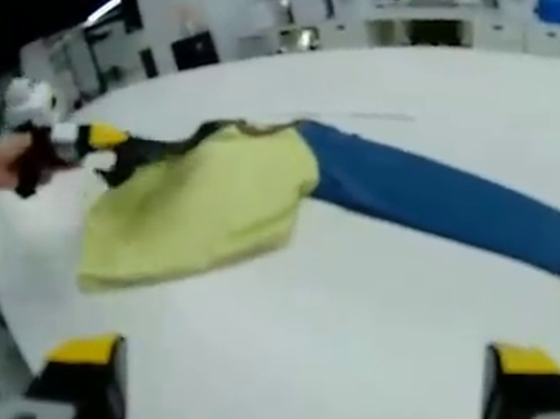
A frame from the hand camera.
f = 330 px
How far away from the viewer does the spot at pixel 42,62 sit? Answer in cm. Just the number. 438.8
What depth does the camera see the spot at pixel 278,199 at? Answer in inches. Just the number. 13.8
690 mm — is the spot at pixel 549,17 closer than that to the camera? No.
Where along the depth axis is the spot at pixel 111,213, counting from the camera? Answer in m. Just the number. 0.393
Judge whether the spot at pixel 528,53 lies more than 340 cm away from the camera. No.
